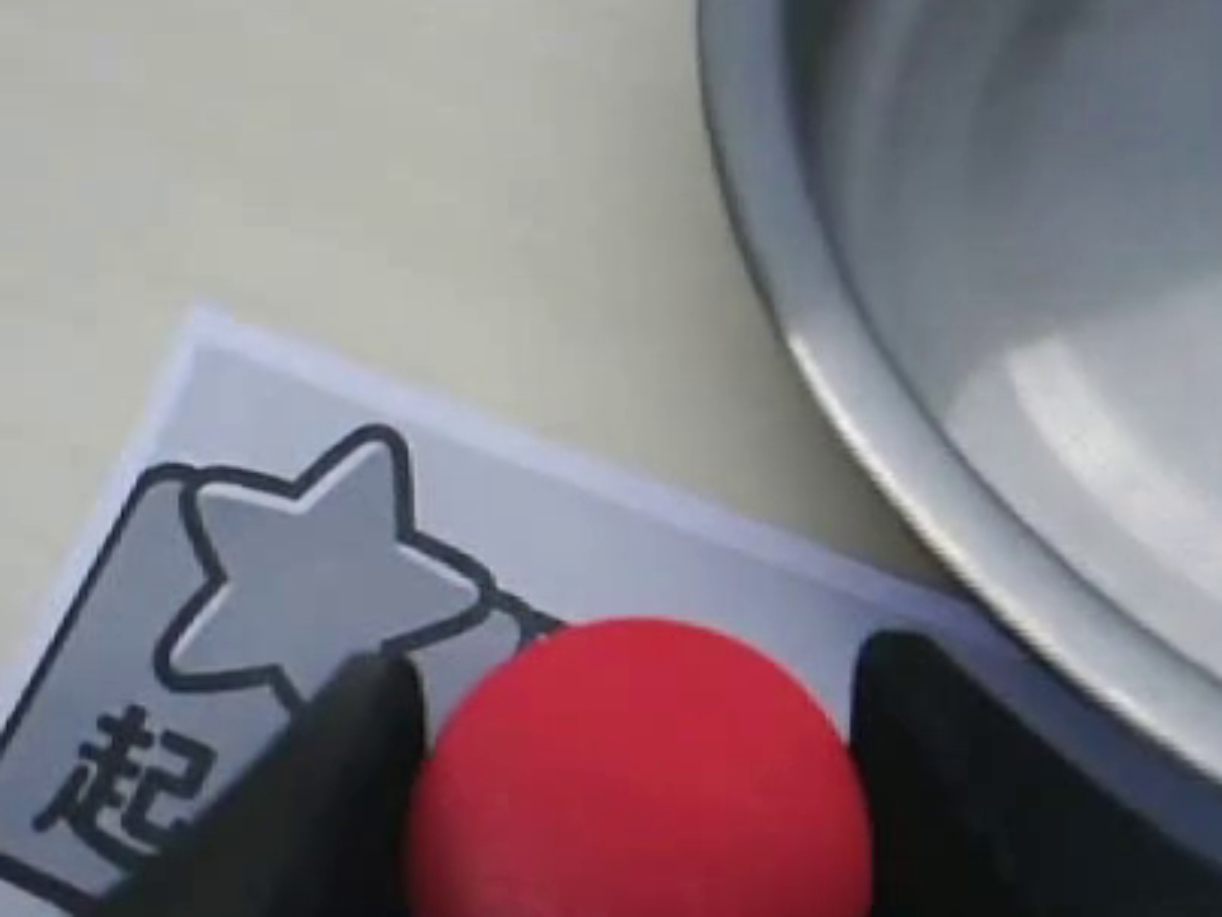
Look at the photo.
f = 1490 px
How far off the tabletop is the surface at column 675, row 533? 0.000 m
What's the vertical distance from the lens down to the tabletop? 0.166 m
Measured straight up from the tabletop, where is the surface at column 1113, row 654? 0.047 m
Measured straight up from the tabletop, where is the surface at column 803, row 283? 0.046 m
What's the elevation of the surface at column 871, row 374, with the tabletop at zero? 0.046 m
